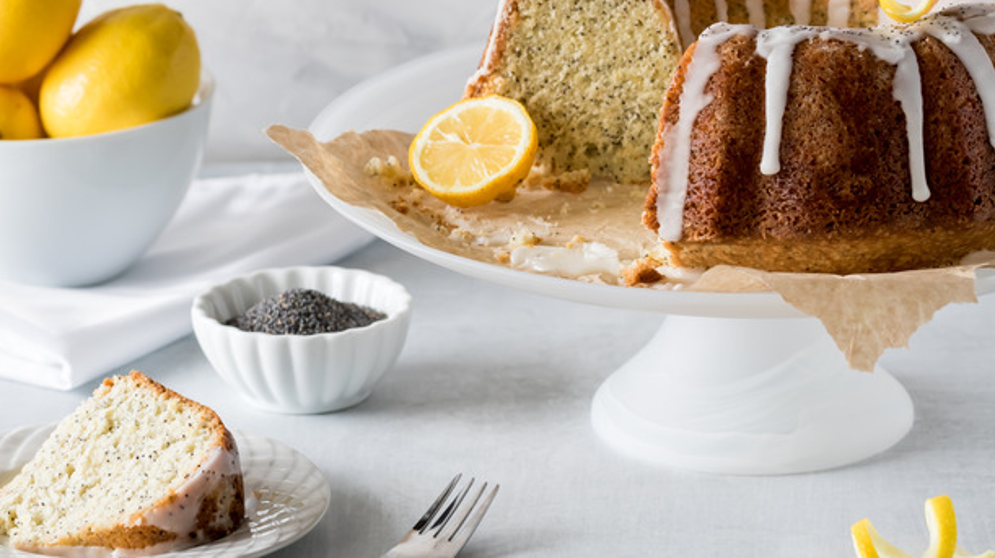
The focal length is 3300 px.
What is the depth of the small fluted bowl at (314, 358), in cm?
139.1
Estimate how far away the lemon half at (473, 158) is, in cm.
142.3
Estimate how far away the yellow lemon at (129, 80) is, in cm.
148.9
